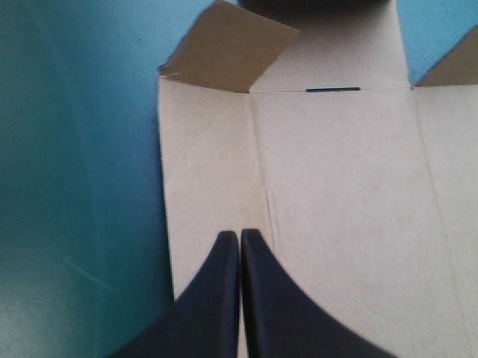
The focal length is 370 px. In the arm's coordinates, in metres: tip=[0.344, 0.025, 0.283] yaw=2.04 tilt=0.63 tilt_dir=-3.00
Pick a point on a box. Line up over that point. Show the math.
Box: at (337, 201)
Where the gripper would land: (184, 251)
Gap right in the picture ≈ 0.147 m
Gap up in the picture ≈ 0.043 m
Picture right, in the arm's axes = (cos(yaw), sin(yaw)) = (cos(2.04), sin(2.04)) = (-0.452, 0.892)
Picture up, in the arm's axes = (-sin(yaw), cos(yaw)) = (-0.892, -0.452)
Move = gap right * picture right + gap up * picture up = 0.147 * (-0.452, 0.892) + 0.043 * (-0.892, -0.452) = (-0.105, 0.112) m
Goal = tip + move = (0.344, 0.025) + (-0.105, 0.112) = (0.239, 0.137) m
Distance to move = sqrt((-0.105)^2 + 0.112^2) = 0.154 m
Lined up before moving (within 0.02 m)? 0.154 >= 0.02, so no
